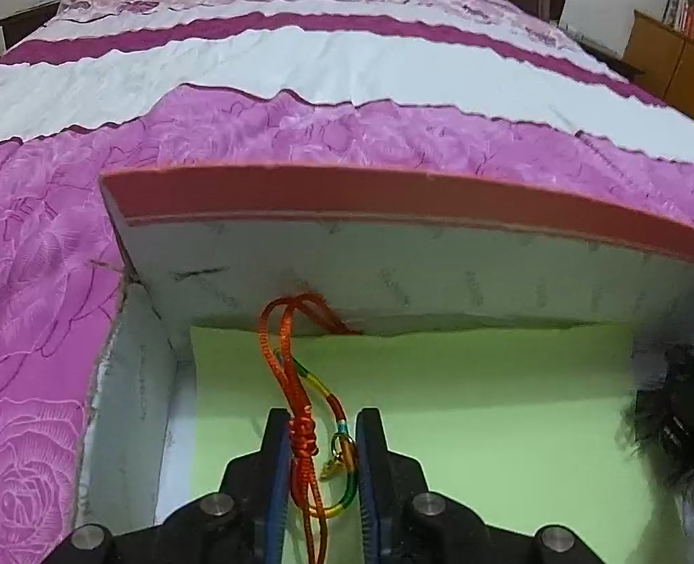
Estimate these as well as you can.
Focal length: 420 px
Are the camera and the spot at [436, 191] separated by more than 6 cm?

Yes

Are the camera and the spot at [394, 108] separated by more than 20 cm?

Yes

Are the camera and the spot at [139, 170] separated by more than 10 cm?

No

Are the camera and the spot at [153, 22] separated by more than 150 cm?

No

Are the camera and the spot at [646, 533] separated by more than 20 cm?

No

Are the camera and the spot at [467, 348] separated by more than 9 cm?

Yes

